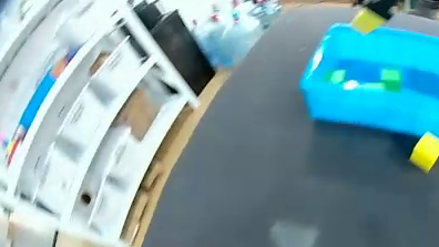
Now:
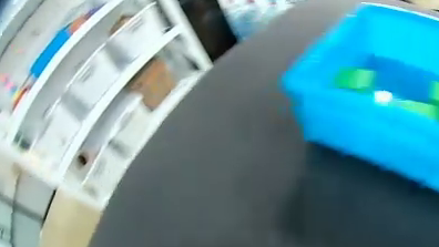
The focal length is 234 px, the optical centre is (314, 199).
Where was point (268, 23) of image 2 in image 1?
[255, 43]
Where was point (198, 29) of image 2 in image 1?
[171, 55]
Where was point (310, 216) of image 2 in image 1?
[326, 159]
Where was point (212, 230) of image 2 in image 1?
[264, 183]
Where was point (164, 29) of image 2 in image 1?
[141, 60]
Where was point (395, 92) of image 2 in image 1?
[359, 80]
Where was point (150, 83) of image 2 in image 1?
[134, 114]
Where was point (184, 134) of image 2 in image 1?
[221, 132]
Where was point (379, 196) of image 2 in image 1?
[362, 141]
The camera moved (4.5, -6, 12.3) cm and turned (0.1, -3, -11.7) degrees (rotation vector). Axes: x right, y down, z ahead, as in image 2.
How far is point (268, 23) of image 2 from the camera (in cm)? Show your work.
In image 1: (255, 43)
Lens distortion: too large to triangulate
Estimated depth ≈ 32.2 cm
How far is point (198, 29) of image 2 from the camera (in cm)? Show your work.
In image 1: (171, 55)
Lens distortion: too large to triangulate
Estimated depth ≈ 101.8 cm
